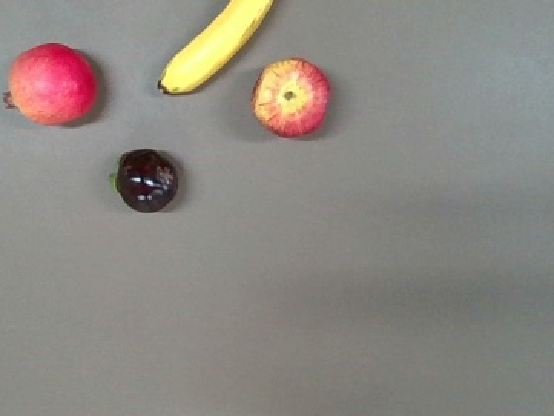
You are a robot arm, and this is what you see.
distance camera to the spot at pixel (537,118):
60.1 cm
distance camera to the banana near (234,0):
54.3 cm
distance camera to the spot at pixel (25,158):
58.7 cm
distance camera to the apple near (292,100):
52.3 cm
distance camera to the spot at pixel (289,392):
62.8 cm
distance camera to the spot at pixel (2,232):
59.5 cm
